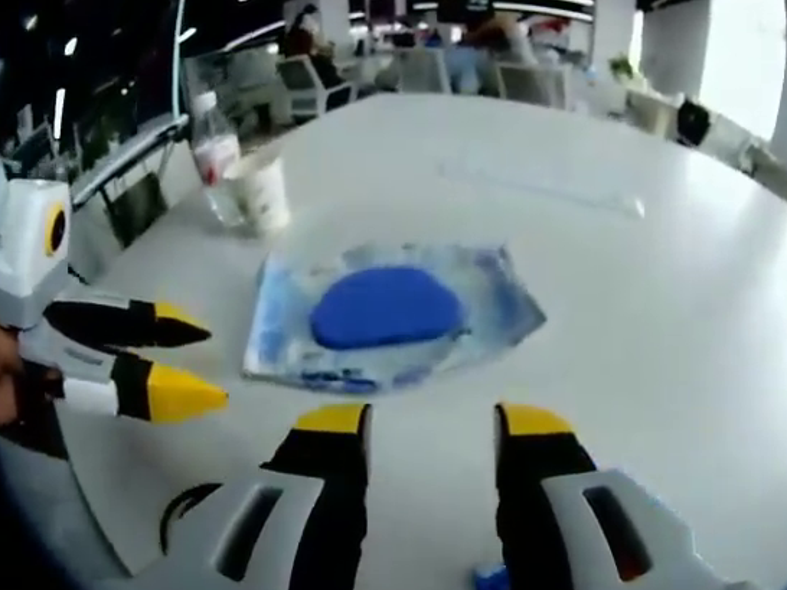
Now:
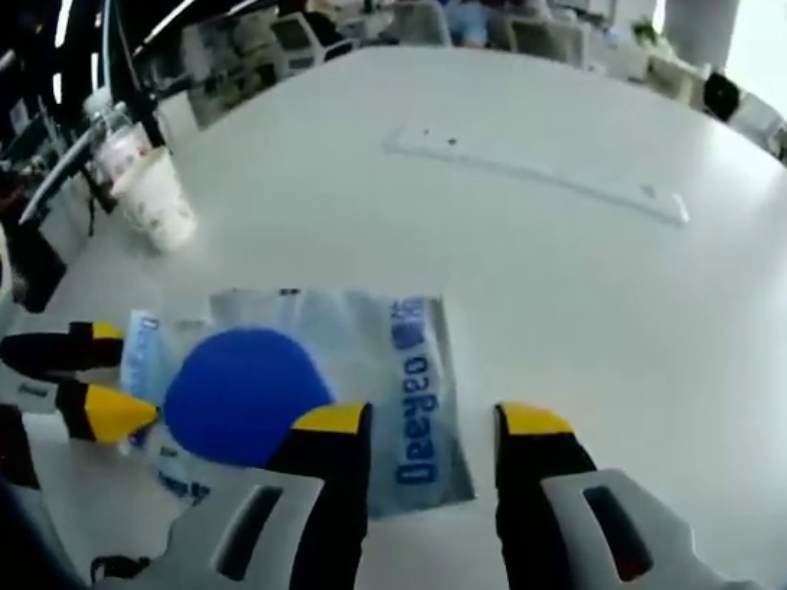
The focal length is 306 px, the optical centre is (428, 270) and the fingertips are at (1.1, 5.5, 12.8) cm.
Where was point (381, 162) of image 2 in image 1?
[423, 180]
